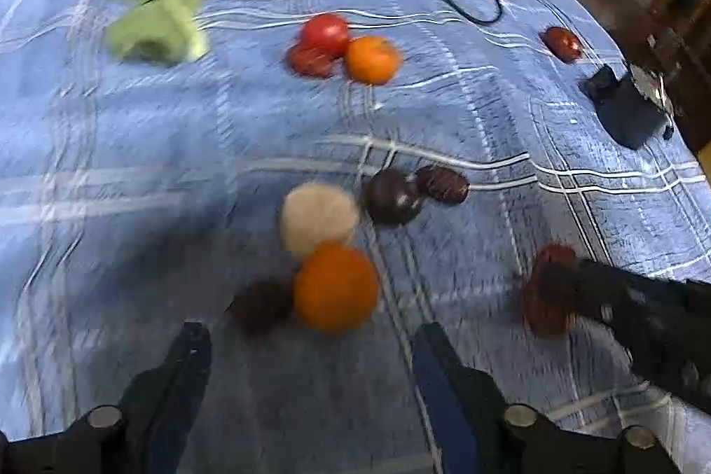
The width of the orange at (x=335, y=285) is 3.1 cm.
Depth comparison of the red tomato at (x=327, y=32) and the orange at (x=335, y=285): the farther is the red tomato.
